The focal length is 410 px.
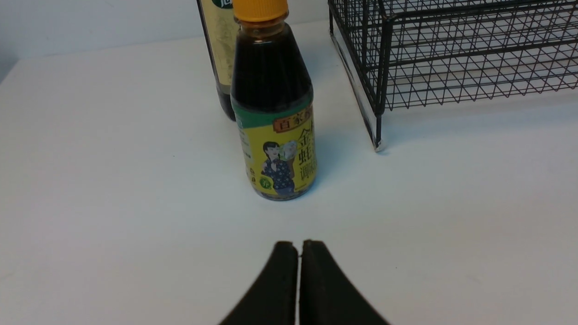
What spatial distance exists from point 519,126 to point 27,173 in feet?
1.458

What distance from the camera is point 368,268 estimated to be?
27.8 cm

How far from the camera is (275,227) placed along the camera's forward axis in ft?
1.016

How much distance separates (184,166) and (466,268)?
23.9 centimetres

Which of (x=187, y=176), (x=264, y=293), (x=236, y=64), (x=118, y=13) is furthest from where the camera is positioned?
(x=118, y=13)

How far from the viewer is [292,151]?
29.5cm

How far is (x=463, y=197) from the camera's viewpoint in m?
0.321

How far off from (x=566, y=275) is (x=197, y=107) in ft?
1.140

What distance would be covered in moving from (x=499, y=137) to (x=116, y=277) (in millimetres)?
332

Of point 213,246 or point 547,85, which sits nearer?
point 213,246

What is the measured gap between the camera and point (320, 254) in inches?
4.11

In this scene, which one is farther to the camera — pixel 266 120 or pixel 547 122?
pixel 547 122

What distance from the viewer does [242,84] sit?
0.879 feet

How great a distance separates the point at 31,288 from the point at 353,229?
22.6 cm

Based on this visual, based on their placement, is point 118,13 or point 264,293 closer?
point 264,293

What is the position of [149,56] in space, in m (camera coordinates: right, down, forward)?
(-0.175, -0.133, 0.526)

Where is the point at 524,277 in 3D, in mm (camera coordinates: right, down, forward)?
(151, 74, 267)

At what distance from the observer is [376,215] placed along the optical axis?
312 millimetres

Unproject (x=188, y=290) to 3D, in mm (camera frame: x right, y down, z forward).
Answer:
(-67, 85, 274)

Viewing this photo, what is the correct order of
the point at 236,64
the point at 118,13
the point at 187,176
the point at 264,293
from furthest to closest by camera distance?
the point at 118,13
the point at 187,176
the point at 236,64
the point at 264,293

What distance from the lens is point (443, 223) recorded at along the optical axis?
0.304 metres

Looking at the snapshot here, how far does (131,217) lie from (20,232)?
0.083 meters

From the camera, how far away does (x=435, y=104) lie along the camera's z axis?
0.416 m
